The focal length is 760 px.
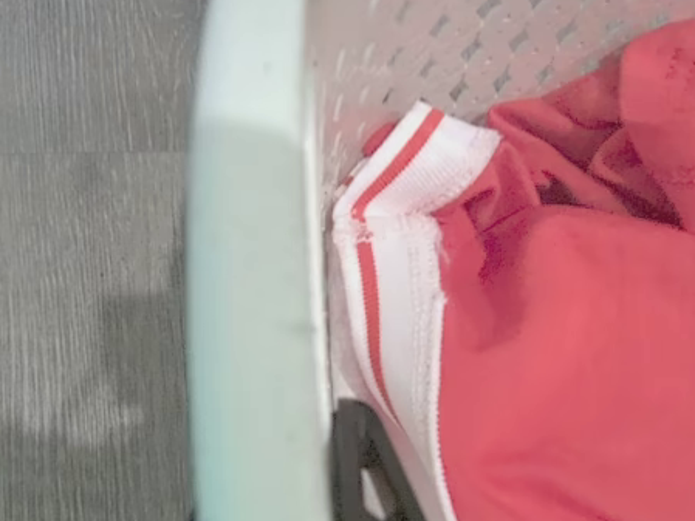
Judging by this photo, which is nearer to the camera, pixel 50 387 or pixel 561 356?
pixel 561 356

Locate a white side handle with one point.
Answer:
(257, 257)

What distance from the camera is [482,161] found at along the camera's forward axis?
175 millimetres

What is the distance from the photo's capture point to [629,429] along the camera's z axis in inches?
5.99

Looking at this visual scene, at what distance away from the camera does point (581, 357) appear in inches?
6.00

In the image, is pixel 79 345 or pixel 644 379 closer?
pixel 644 379

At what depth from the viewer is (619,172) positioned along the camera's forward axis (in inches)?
6.87

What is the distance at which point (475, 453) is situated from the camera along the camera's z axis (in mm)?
143

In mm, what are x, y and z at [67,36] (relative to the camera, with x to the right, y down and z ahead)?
(-134, -107, 369)

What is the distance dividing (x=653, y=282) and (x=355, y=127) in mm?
70

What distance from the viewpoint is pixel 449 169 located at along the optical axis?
17.2 cm

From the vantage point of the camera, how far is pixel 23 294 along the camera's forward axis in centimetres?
34.5

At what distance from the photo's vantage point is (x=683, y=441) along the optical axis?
0.503ft

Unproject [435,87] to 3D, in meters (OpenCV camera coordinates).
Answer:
(0.019, -0.037, 0.169)

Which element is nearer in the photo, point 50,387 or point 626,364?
point 626,364

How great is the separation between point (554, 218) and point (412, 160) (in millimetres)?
33

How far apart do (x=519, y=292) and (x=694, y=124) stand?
0.169ft

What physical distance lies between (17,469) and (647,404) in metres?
0.282
